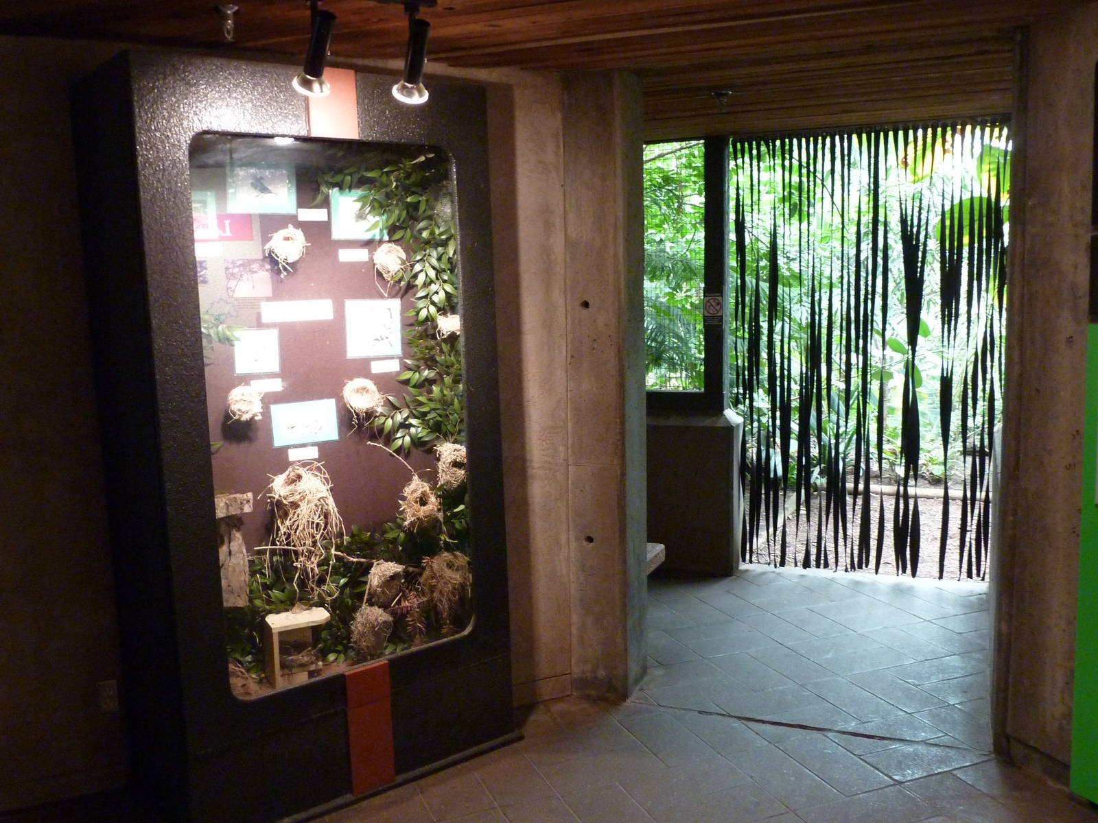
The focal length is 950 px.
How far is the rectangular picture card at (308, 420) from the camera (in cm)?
327.8
